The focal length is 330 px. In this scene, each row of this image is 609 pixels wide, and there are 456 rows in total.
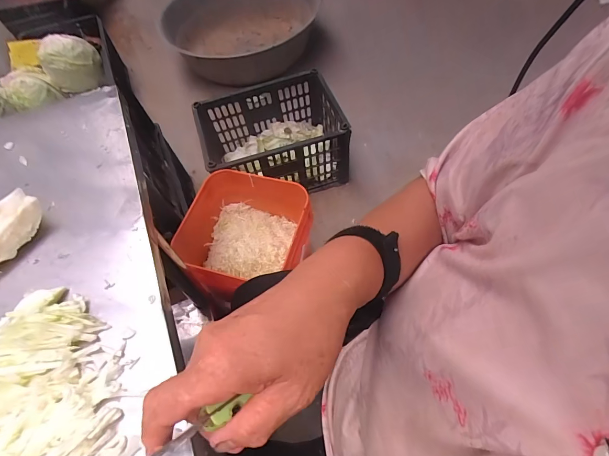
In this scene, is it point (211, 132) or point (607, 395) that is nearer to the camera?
point (607, 395)

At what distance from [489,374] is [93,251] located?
351 mm

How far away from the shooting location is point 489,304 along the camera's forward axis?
8.19 inches

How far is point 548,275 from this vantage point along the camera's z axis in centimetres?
16.7

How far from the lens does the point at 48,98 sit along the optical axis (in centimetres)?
83.5

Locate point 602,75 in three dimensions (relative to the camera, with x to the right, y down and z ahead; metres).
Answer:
(0.161, -0.083, 0.181)

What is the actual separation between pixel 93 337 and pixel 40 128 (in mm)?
297

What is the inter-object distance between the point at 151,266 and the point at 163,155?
896 millimetres

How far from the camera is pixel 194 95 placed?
173.3cm

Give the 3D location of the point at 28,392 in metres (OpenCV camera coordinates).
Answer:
(-0.209, 0.125, 0.253)

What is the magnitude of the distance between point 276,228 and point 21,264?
70.5 centimetres

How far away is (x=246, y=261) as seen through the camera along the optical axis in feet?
3.078

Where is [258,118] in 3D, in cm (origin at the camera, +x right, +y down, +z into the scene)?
(-17.2, -41.3, 126.5)

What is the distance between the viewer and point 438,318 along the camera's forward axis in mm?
238

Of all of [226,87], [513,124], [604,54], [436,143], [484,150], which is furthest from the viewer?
[226,87]

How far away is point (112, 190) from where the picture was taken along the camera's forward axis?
372 mm

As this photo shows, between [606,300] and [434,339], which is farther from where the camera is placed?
[434,339]

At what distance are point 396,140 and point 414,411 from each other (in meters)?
1.304

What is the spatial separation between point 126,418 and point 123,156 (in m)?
0.276

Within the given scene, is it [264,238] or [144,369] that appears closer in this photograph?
[144,369]

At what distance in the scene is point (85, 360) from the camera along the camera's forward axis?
10.80 inches

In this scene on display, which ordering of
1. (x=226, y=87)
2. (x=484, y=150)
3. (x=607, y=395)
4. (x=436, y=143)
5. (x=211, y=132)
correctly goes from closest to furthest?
(x=607, y=395)
(x=484, y=150)
(x=211, y=132)
(x=436, y=143)
(x=226, y=87)

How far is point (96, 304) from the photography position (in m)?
0.301
